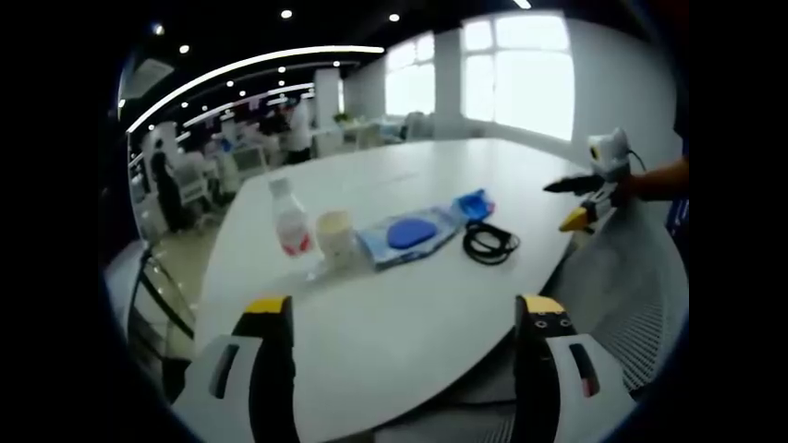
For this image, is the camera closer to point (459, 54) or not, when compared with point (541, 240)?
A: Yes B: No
B

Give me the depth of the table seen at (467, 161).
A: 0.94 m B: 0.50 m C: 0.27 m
A

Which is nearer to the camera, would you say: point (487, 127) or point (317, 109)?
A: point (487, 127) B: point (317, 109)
A

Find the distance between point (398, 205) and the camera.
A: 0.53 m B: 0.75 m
A

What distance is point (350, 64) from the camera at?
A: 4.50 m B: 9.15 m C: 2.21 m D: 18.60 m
A

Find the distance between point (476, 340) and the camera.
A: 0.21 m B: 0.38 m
A

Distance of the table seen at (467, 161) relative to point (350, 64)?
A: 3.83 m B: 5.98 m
B

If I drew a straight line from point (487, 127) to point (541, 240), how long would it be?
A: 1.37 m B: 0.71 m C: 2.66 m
C

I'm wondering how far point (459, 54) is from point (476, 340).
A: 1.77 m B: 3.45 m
B

